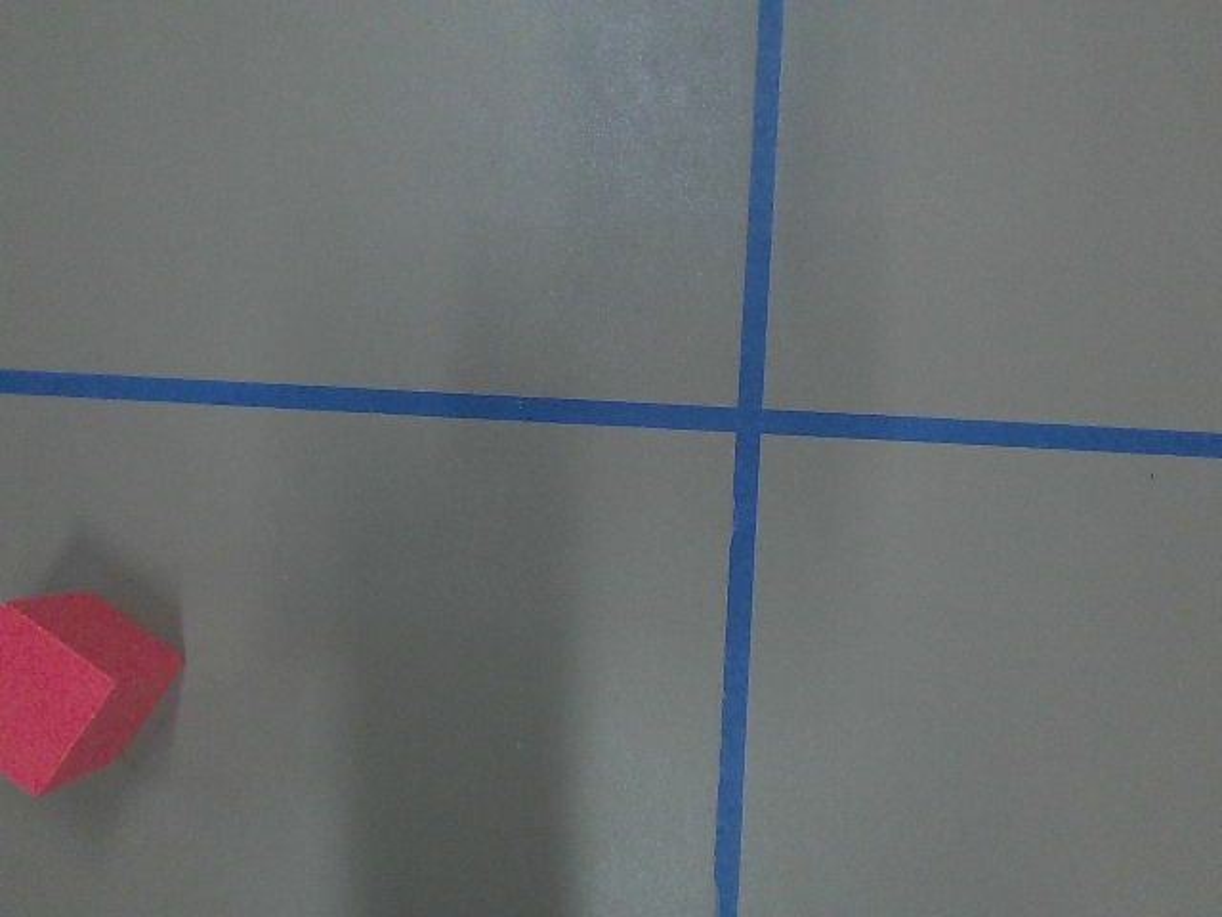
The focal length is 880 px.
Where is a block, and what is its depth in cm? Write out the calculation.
Position in the image: (86, 677)
Endpoints: (91, 595), (91, 770)
Size in pixels = 770 − 595 = 175 px
True size ≈ 6.7 cm
Depth = focal length × true size / size in pixels = 880 × 6.7 / 175 = 33.7 cm
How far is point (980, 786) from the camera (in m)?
0.347
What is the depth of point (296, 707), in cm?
35.4
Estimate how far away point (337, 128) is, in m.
0.365
